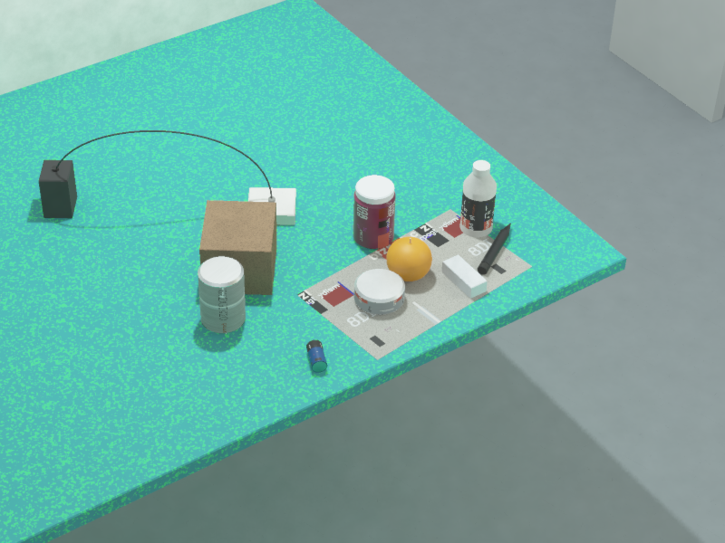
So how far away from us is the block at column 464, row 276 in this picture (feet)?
8.6
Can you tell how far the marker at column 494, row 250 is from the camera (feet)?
8.8
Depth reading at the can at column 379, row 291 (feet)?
8.5
